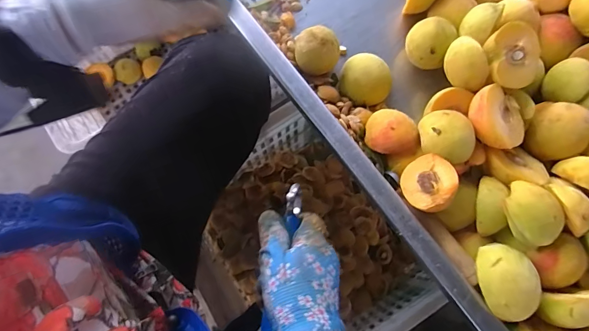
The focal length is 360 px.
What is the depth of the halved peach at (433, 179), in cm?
35.0
